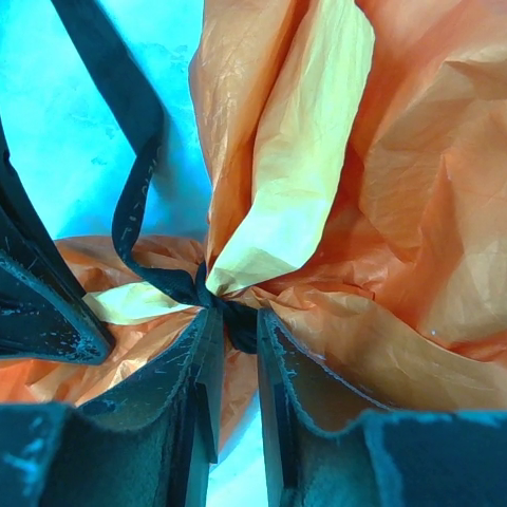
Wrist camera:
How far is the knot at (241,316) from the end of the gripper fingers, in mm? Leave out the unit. 3
